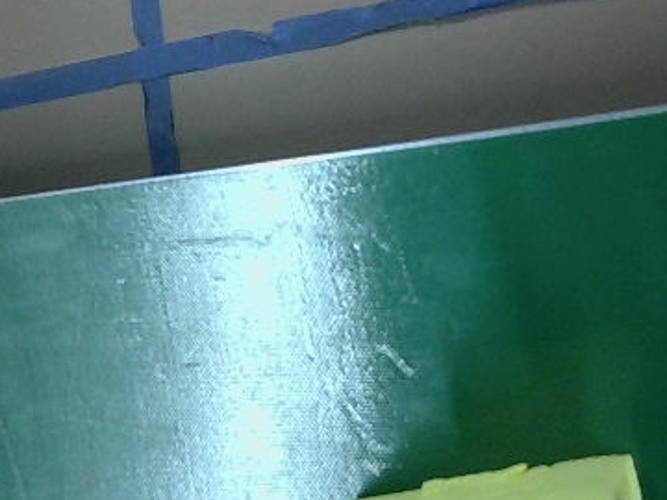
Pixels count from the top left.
the spot at pixel 210,237 depth from viewpoint ... 0.196 m.
nearer of the spot at pixel 530,4 and the spot at pixel 653,391 ... The spot at pixel 653,391.
sensor-to-spot at pixel 653,126 distance ... 0.165 m.
more distant of the spot at pixel 12,123 / the spot at pixel 656,17 ... The spot at pixel 12,123.
depth reading for the spot at pixel 540,210 ... 0.174 m.
